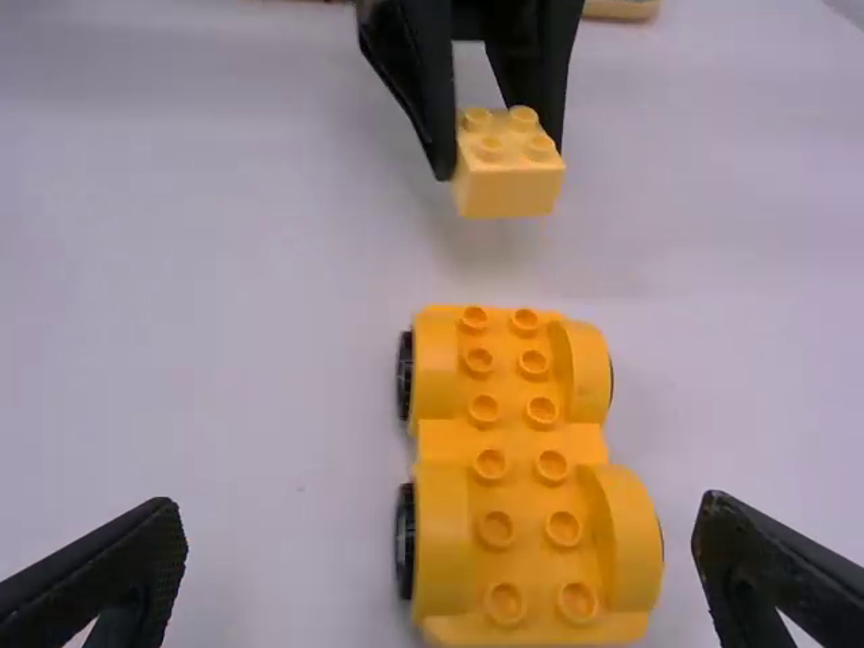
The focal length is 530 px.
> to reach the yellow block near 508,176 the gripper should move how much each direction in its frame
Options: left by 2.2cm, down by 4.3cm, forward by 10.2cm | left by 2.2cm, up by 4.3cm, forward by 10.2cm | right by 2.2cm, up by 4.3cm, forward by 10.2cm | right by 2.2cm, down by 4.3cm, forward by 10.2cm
right by 2.2cm, up by 4.3cm, forward by 10.2cm
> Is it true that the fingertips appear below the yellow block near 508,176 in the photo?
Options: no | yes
yes
